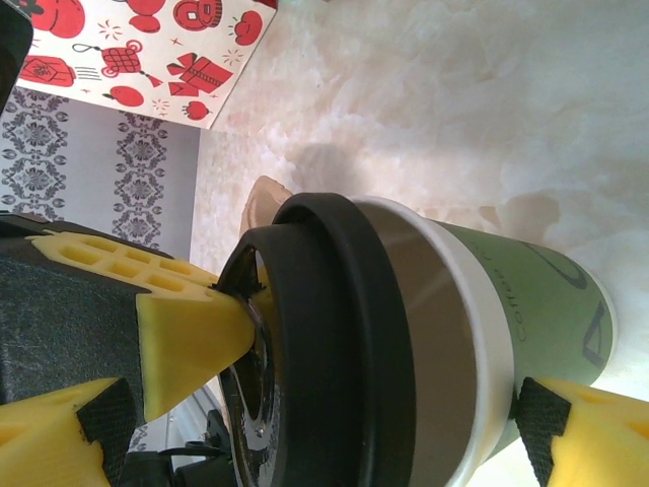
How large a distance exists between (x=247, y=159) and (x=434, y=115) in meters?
0.264

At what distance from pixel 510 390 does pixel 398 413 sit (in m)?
0.041

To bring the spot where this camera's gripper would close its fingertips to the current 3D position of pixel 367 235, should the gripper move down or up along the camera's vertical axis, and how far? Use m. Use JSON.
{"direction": "up", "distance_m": 0.038}

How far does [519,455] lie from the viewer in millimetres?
183

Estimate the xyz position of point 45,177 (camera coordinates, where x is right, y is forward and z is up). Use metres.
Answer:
(-0.386, 0.544, 0.098)

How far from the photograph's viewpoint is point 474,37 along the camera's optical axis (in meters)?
0.209

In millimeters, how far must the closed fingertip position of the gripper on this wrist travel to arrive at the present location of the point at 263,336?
31

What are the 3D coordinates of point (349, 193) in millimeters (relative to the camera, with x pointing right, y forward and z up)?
(18, 294, 40)

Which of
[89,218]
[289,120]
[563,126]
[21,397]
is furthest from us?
[89,218]

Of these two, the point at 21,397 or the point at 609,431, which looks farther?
the point at 21,397

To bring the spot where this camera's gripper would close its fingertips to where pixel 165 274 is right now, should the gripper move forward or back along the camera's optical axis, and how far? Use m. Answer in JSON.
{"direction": "forward", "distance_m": 0.029}

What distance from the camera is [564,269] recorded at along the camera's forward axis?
142 mm

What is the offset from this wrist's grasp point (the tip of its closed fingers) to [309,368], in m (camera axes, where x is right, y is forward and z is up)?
(-0.003, -0.022, 0.014)

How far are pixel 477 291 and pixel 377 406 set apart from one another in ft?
0.132

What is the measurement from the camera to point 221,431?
476 mm

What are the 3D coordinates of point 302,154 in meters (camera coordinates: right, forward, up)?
(-0.019, 0.349, 0.081)

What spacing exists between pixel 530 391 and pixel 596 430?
21mm

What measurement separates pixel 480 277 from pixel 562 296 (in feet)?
0.150

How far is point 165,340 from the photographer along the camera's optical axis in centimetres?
10.3

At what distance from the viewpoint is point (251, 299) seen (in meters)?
0.121

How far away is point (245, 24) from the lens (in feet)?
1.320

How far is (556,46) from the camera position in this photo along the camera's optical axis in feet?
0.572

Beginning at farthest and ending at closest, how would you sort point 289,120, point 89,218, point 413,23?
point 89,218 > point 289,120 > point 413,23

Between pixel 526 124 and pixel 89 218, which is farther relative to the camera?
pixel 89 218

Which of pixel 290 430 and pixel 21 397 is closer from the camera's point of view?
pixel 290 430

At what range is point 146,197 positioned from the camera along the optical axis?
62.2 centimetres

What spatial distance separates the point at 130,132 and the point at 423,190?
518 mm
